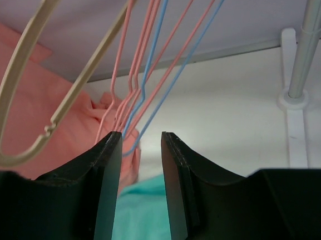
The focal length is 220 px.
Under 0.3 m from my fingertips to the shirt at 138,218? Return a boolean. false
